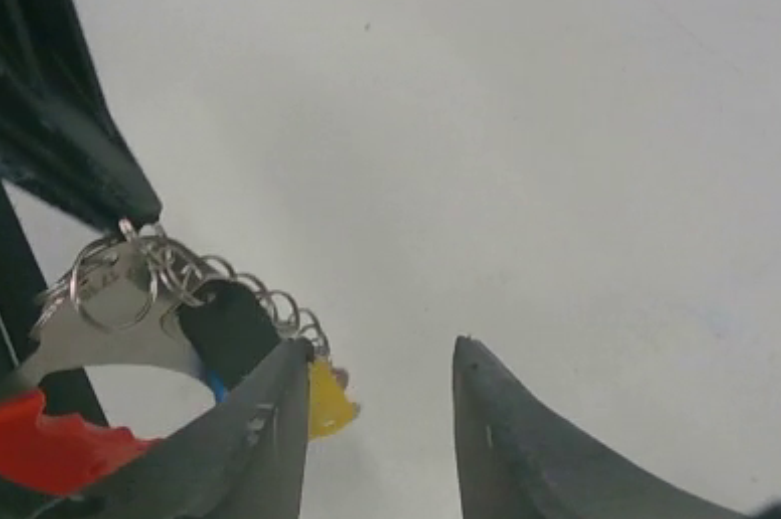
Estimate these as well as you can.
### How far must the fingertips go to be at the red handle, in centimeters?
12.4

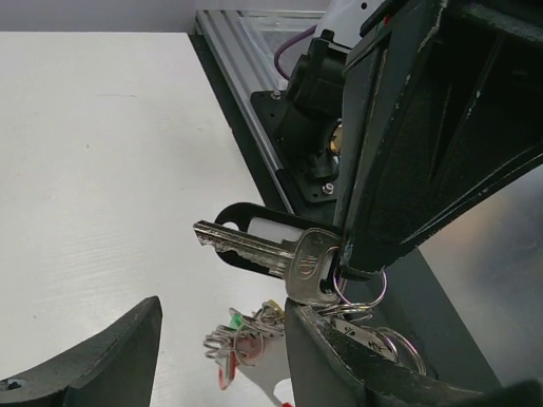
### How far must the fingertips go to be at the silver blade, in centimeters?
3.2

